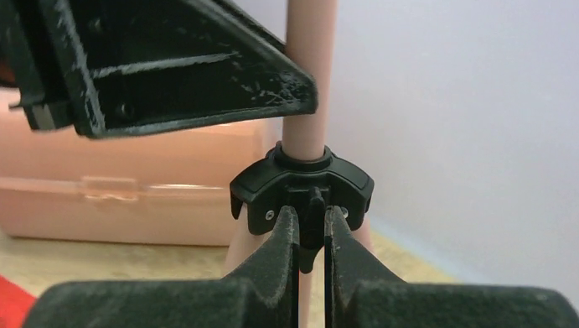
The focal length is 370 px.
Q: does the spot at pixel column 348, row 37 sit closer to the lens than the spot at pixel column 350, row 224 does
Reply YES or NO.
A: NO.
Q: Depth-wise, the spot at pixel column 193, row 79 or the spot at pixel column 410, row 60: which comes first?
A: It looks like the spot at pixel column 193, row 79 is nearer.
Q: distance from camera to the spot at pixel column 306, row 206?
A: It's 0.145 metres away.
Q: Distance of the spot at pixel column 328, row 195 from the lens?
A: About 0.149 metres from the camera.
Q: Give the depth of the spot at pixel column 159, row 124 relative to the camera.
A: About 0.146 metres.
